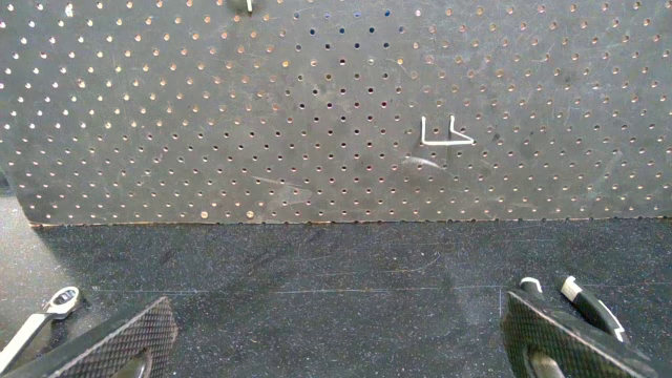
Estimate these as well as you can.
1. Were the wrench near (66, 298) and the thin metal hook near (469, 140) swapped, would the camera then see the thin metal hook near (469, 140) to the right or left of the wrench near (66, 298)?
left
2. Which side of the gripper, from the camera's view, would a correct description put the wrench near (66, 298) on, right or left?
left
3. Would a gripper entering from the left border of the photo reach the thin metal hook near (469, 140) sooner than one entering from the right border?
no
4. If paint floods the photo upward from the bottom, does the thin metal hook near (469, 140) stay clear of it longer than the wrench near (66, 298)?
yes
